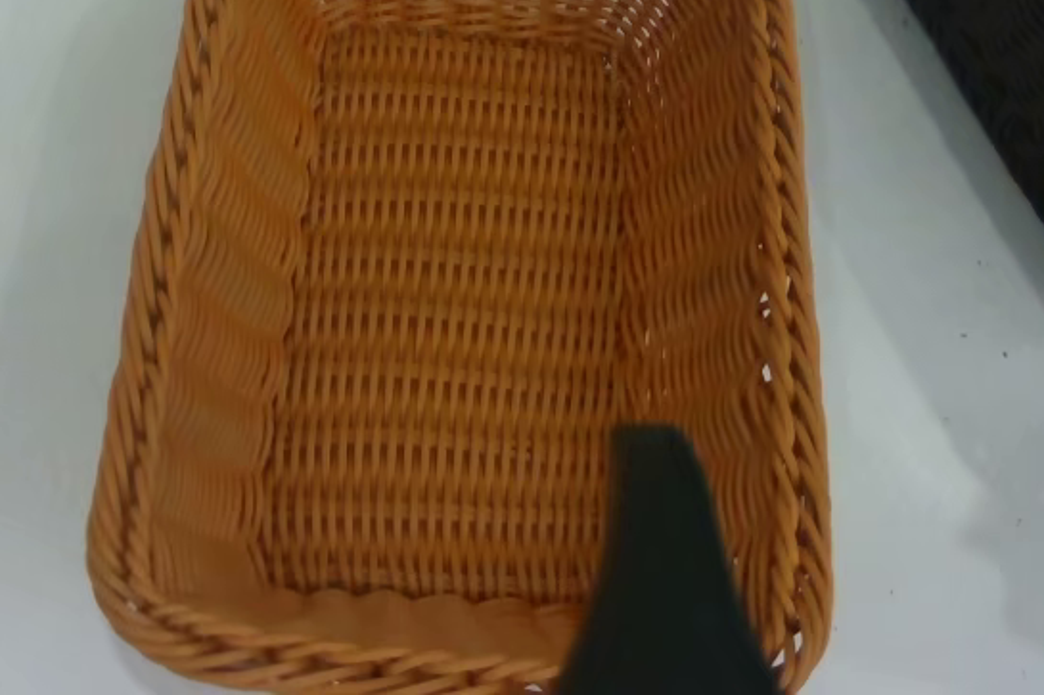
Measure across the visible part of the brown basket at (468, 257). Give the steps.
Real span ≈ 20.4 cm
Edge pixels: (135, 243), (807, 243)
Span in the image = 807 - 135 = 672 px
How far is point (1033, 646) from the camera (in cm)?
41.6
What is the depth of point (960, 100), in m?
0.510
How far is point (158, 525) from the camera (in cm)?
31.1
